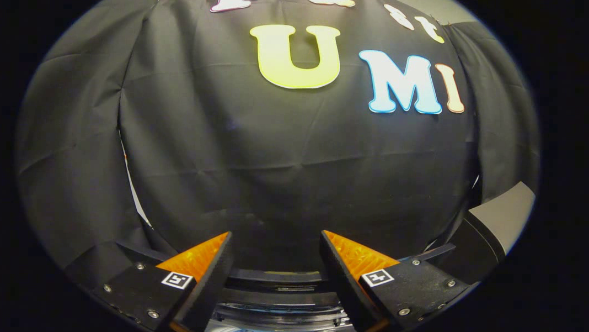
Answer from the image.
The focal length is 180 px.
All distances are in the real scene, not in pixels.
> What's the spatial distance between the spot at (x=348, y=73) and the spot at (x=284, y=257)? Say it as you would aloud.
eight hundred seventy-nine millimetres
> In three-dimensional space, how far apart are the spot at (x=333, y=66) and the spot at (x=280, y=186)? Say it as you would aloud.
five hundred twenty-three millimetres
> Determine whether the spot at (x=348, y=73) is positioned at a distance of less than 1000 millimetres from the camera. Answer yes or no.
yes
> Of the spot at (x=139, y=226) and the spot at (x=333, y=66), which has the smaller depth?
the spot at (x=139, y=226)
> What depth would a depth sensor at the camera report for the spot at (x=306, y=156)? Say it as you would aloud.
five hundred ninety-five millimetres
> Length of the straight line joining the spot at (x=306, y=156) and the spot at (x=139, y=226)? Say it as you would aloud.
six hundred forty-two millimetres
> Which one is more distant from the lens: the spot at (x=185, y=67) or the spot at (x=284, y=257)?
the spot at (x=284, y=257)
